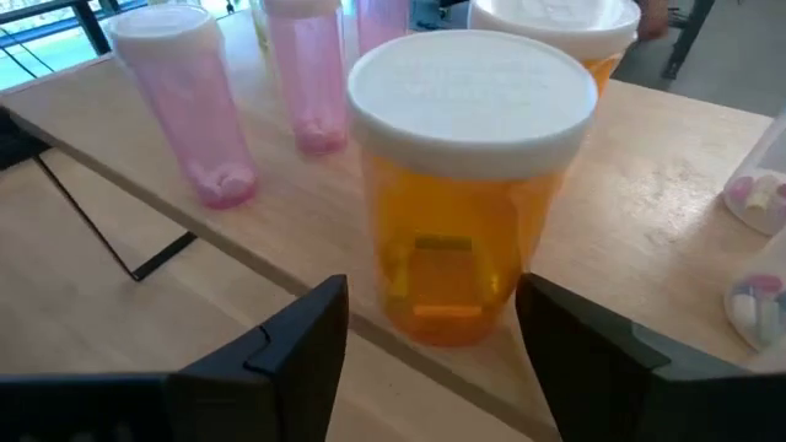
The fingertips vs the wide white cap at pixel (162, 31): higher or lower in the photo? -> lower
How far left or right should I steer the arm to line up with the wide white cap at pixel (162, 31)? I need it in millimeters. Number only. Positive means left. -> 73
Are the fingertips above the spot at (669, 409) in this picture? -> yes
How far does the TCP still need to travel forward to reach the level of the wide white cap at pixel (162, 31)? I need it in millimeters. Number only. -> 18
